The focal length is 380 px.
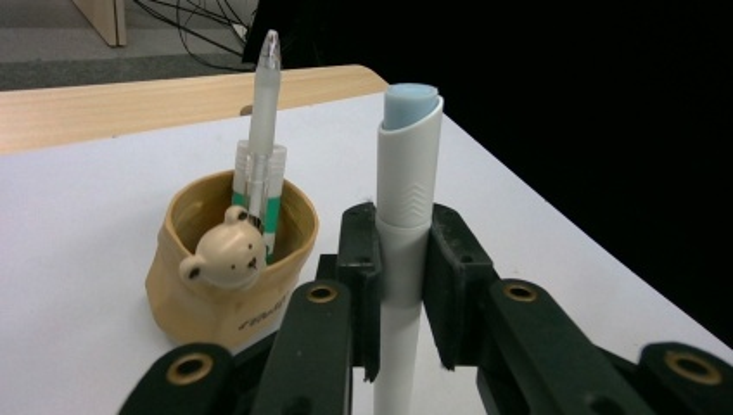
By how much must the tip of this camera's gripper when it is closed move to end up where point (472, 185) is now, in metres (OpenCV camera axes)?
(0.115, -0.033, 0.325)

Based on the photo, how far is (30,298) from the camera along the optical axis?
201 millimetres

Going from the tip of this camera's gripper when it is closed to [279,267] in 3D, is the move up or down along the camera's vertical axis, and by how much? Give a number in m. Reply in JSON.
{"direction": "down", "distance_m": 0.021}

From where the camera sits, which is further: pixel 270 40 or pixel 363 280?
pixel 270 40

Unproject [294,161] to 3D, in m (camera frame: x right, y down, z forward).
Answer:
(-0.067, -0.044, 0.354)

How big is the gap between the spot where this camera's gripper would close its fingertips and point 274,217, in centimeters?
10.6

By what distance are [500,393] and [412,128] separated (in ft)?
0.180

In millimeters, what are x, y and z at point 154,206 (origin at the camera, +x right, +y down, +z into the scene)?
(-151, -1, 266)

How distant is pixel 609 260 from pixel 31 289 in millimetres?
521

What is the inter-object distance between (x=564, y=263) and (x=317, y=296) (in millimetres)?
398

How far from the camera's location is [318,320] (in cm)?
6.4

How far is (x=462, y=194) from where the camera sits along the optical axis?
16.51 inches

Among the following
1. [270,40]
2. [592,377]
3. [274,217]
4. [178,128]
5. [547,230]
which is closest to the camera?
[592,377]

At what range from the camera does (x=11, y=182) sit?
240mm

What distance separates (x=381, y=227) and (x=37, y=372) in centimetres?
20.0

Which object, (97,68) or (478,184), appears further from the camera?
(97,68)

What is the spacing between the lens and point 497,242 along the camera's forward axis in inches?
15.06

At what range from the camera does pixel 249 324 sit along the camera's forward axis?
20.2 cm

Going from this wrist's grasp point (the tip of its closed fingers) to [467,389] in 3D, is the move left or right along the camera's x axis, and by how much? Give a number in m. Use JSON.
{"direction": "right", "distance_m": 0.061}

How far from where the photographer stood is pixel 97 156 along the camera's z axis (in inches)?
10.91

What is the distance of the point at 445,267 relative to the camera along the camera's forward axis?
0.083 meters

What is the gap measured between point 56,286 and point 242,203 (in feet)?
0.412

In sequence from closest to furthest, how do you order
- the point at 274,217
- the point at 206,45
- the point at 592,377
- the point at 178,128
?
the point at 592,377 < the point at 274,217 < the point at 178,128 < the point at 206,45

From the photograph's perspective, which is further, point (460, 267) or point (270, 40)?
point (270, 40)

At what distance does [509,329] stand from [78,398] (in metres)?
0.213

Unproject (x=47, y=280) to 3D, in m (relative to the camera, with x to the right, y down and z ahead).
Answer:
(-0.179, 0.041, 0.209)

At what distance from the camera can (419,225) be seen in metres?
0.092
